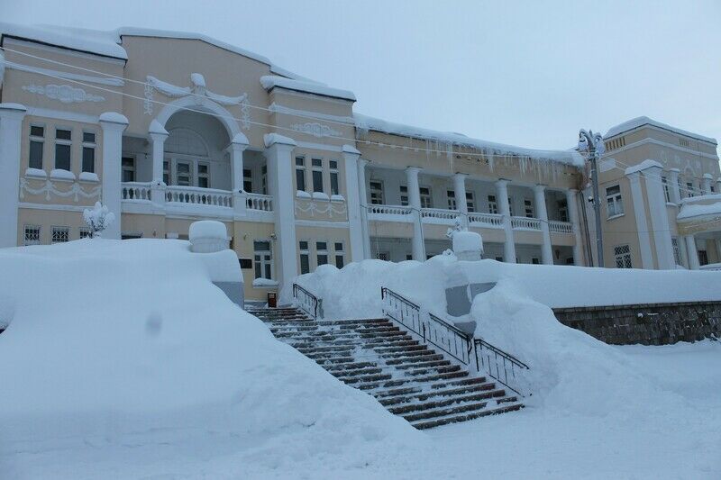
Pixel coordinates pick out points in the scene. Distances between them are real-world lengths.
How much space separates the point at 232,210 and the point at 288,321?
827cm

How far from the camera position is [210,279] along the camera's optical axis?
444 inches

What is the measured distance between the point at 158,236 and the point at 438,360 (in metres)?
11.8

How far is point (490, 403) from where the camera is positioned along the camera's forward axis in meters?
11.0

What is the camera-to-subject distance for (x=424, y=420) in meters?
9.74

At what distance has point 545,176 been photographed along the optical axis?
105 ft

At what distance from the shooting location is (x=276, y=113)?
75.7 ft

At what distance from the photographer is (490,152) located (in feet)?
96.1

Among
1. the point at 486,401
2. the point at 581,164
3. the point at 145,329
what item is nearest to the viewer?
the point at 145,329

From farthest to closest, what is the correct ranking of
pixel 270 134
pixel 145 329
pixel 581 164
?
pixel 581 164
pixel 270 134
pixel 145 329

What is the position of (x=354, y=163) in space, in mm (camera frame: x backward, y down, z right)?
(-24625, -3496, -267)

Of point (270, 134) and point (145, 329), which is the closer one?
point (145, 329)

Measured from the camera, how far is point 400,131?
26734 millimetres

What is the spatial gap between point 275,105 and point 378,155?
19.2 feet

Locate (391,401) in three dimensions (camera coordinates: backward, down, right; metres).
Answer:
(-10.17, 3.04, 0.59)

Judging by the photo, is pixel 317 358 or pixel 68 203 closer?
pixel 317 358

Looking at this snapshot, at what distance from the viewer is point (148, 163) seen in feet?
71.8

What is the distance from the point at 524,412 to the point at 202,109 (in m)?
17.2

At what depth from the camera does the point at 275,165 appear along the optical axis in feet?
74.1

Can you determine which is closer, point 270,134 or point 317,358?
point 317,358

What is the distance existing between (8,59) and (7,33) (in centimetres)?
86

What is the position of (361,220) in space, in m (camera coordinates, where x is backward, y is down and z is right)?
(-24.41, -0.90, 0.06)

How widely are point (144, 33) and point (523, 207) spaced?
23.7 m
